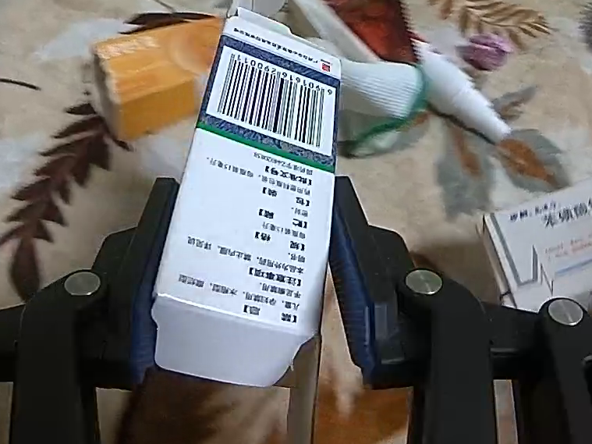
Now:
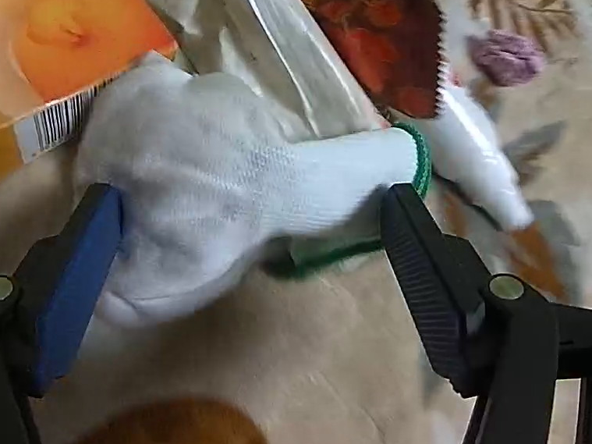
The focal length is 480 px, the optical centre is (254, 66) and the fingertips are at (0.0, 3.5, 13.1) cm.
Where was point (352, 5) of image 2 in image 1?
[361, 13]
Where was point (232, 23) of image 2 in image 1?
[300, 29]
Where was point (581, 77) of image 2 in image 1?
[552, 57]
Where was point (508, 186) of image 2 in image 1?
[489, 113]
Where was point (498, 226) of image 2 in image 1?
[489, 140]
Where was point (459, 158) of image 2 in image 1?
[448, 96]
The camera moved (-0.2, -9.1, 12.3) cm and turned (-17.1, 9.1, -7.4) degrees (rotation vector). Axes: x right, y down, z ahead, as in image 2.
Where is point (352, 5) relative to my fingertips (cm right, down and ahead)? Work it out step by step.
Match in image 1: (361, 13)
Lens distortion: small
With the camera's turn undone = (361, 13) rotated by (17.1, -9.1, 7.4) degrees = (304, -128)
Disparity in y = -128 - 5 = -133 px
Pixels from centre = -128 - 66 = -194 px
Depth = (focal length * move down - pixels from centre * move ahead) / disparity = (480 * (-9.1) - (-194) * 12.3) / (-133) = (-4368 - (-2386.2)) / (-133) = -1981.8 / (-133) = 14.9 cm
Right of the camera = (x - centre x) * depth / focal length = (352 - 254) * 14.9 / 480 = 3.0 cm
Down from the camera = (y - centre y) * depth / focal length = (5 - 66) * 14.9 / 480 = -1.9 cm
Offset = (right, down, depth) - fingertips = (3.0, -1.9, 14.9) - (0.0, 3.5, 13.1) = (3.0, -5.4, 1.8) cm
If I closed now, would that point be between the fingertips? no
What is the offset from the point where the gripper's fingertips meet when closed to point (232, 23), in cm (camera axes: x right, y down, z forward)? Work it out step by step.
Match in image 1: (300, 29)
Lens distortion: small
With the camera's turn undone = (300, 29) rotated by (17.1, -9.1, 7.4) degrees = (238, -121)
Disparity in y = -121 - 23 = -144 px
Pixels from centre = -121 - 66 = -187 px
Depth = (focal length * move down - pixels from centre * move ahead) / disparity = (480 * (-9.1) - (-187) * 12.3) / (-144) = (-4368 - (-2300.1)) / (-144) = -2067.9 / (-144) = 14.4 cm
Right of the camera = (x - centre x) * depth / focal length = (232 - 254) * 14.4 / 480 = -0.7 cm
Down from the camera = (y - centre y) * depth / focal length = (23 - 66) * 14.4 / 480 = -1.3 cm
Offset = (right, down, depth) - fingertips = (-0.7, -1.3, 14.4) - (0.0, 3.5, 13.1) = (-0.7, -4.8, 1.3) cm
If I closed now, would that point be between the fingertips? no
